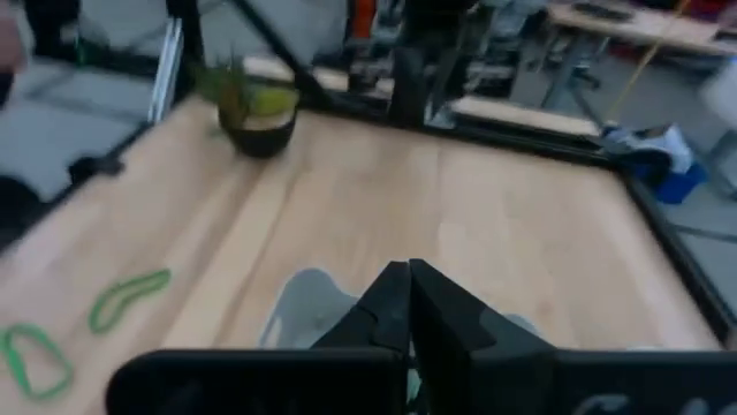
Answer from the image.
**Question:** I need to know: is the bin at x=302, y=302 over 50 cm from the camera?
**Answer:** No

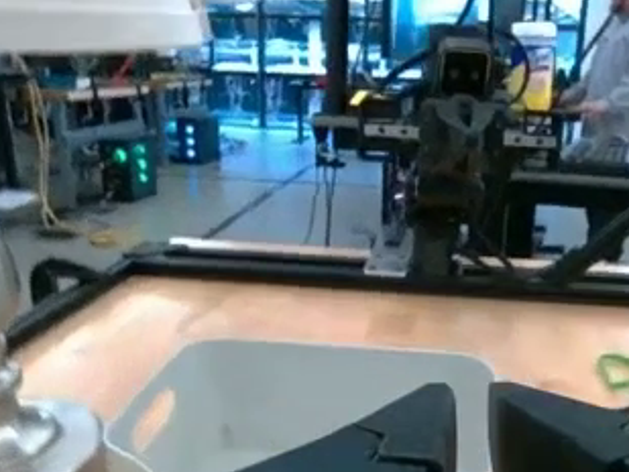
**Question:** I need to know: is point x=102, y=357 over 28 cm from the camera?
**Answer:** Yes

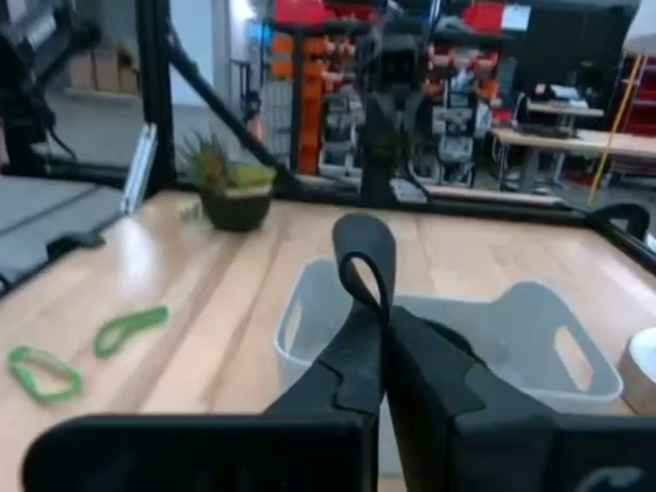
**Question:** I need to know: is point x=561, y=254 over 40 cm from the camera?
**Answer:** Yes

